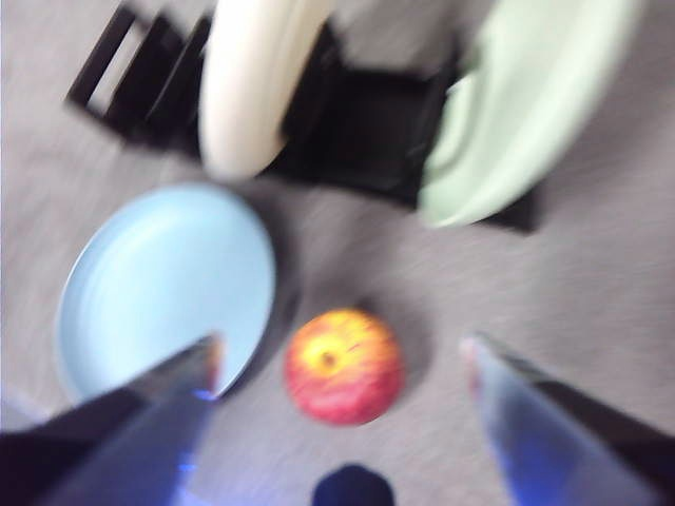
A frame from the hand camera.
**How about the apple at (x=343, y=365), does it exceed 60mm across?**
Yes

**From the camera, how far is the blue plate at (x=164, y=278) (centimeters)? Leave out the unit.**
41.0

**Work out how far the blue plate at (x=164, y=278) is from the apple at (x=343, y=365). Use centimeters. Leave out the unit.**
20.8

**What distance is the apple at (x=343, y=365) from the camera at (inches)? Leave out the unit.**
10.9

